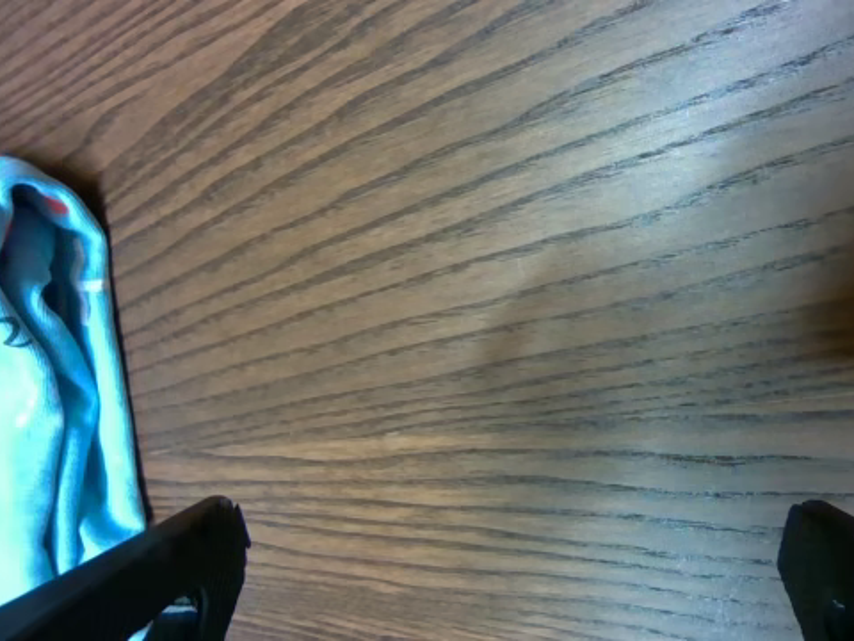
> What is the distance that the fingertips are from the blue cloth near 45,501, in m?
0.213 m
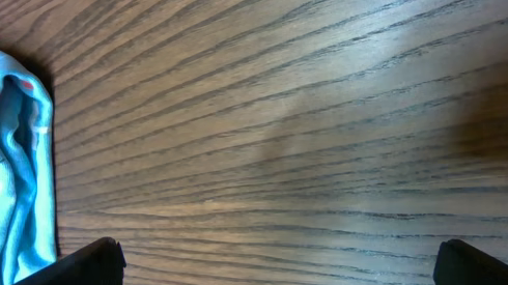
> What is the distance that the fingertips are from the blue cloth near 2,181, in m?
0.203 m
